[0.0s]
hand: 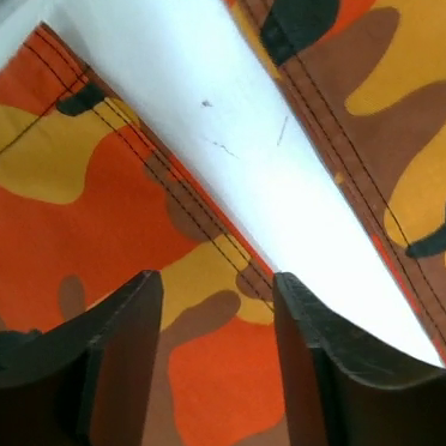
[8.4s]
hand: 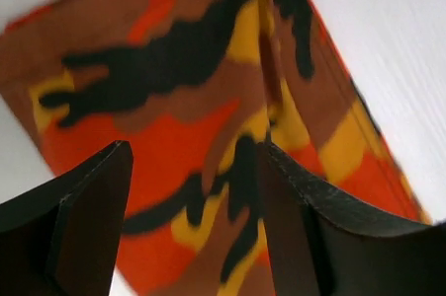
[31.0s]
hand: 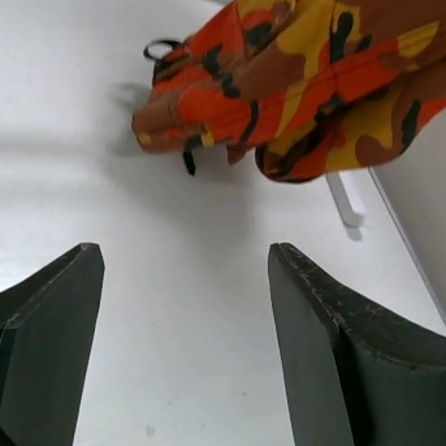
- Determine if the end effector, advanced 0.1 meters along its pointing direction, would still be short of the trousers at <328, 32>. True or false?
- true
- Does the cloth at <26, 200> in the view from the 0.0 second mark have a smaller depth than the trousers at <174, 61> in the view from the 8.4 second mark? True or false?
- true
